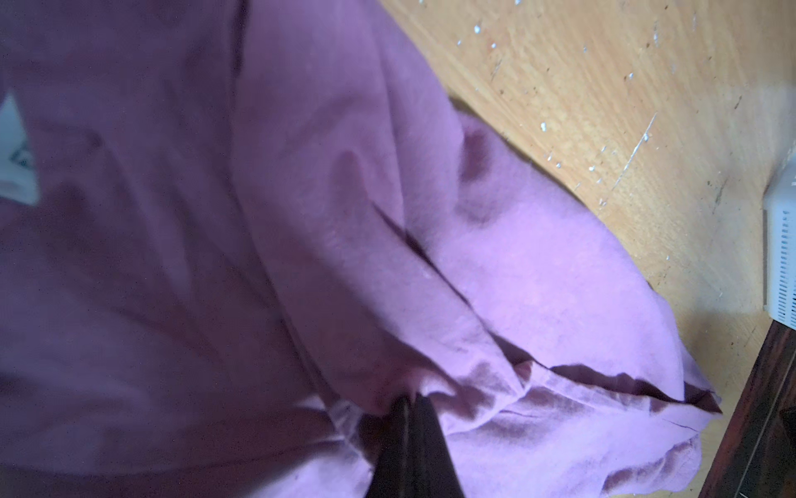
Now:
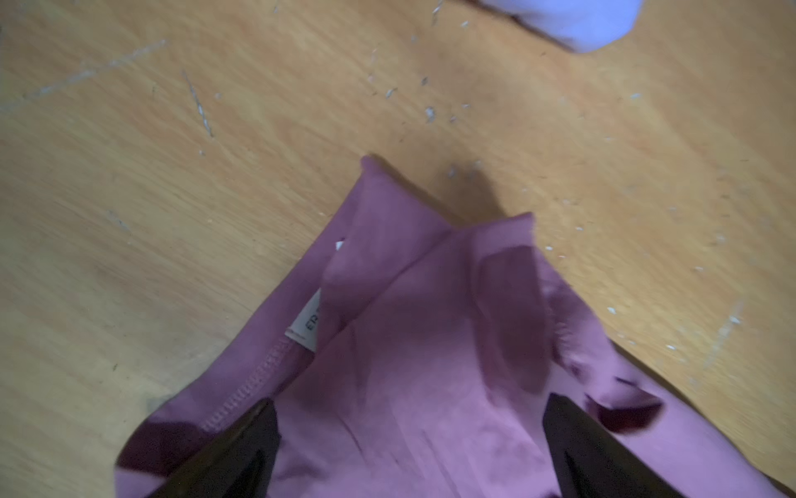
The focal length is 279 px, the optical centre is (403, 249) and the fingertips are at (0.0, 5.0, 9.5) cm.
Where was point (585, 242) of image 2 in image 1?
[523, 26]
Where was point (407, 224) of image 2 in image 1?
out of view
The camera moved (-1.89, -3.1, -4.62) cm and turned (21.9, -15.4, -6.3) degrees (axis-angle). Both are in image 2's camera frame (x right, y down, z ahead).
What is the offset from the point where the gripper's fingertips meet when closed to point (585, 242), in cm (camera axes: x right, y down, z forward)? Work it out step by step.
In image 1: (523, 26)
Lens distortion: small, but non-square pixels can throw off triangulation
Depth: about 17.3 cm
Right of the camera = (x - centre x) * depth / focal length = (585 - 403) * 17.3 / 279 = 11.3 cm
Down from the camera = (y - centre y) * depth / focal length = (242 - 249) * 17.3 / 279 = -0.4 cm
From the fingertips = (right, down, depth) - fingertips = (11.3, -0.4, 17.3) - (0.0, 5.0, 9.5) = (11.3, -5.4, 7.8) cm
Between the fingers? no
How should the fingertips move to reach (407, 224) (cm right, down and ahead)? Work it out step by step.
In image 1: out of view, so can't triangulate
Depth: about 14.0 cm
Right of the camera = (x - centre x) * depth / focal length = (407 - 403) * 14.0 / 279 = 0.2 cm
Down from the camera = (y - centre y) * depth / focal length = (224 - 249) * 14.0 / 279 = -1.3 cm
From the fingertips = (right, down, depth) - fingertips = (0.2, -1.3, 14.0) - (0.0, 5.0, 9.5) = (0.2, -6.3, 4.5) cm
Between the fingers? no
